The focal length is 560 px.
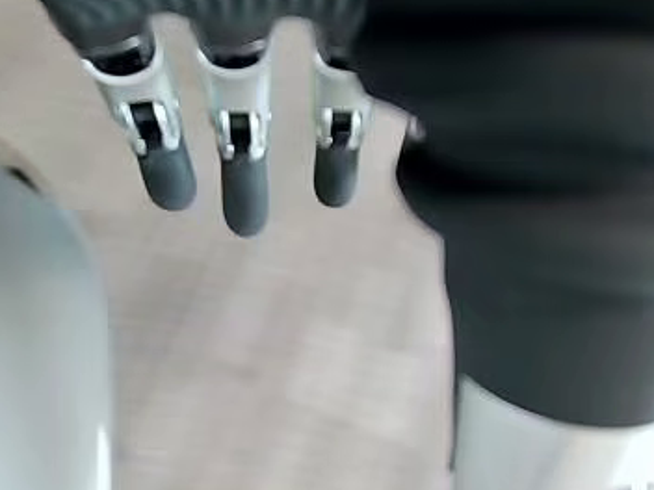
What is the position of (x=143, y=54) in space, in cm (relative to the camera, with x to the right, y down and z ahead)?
(-4.2, -4.4, 13.5)

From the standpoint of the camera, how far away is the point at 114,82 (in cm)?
14.2

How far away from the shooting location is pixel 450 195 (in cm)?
6.5

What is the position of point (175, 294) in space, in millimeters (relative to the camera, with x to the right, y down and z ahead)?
(-162, 52, 589)

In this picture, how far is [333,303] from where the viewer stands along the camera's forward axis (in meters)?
0.69

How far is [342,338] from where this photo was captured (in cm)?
69.1

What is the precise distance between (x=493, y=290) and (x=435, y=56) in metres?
0.03

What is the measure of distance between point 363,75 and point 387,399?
26.84 inches

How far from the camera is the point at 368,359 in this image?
70.5cm

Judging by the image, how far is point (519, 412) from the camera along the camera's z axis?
0.230 ft

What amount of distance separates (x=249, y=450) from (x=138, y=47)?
21.45 inches

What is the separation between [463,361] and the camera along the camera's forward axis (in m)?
0.08

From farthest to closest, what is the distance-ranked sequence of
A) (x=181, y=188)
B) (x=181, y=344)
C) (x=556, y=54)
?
1. (x=181, y=344)
2. (x=181, y=188)
3. (x=556, y=54)

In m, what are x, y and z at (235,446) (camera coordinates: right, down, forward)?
(-0.101, 0.221, 0.589)

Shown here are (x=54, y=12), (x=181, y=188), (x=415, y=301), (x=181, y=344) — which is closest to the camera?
(x=54, y=12)

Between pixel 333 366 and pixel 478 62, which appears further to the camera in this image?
pixel 333 366

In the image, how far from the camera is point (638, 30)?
0.05m

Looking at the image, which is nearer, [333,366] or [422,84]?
[422,84]

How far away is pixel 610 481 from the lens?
0.227 feet

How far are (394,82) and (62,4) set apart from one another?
0.06m

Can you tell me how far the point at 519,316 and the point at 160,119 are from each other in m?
0.12

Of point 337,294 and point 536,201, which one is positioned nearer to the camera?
point 536,201
